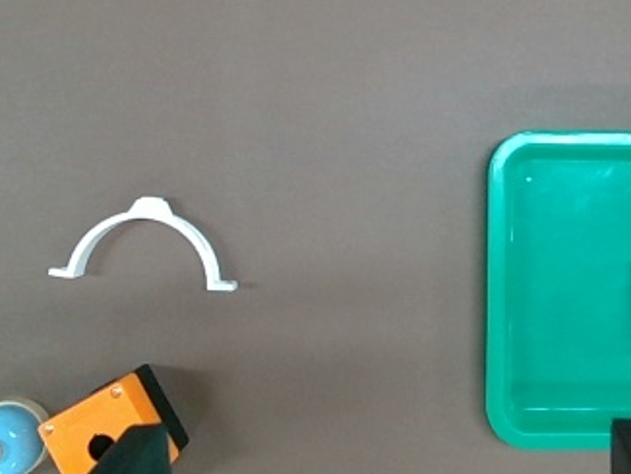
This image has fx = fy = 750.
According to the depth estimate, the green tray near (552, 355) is 633 millimeters from the camera.
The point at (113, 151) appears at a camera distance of 667 millimeters.
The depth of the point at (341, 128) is 641 millimeters.
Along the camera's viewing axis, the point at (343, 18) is 634 millimeters out.
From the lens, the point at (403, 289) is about 645 millimeters away.
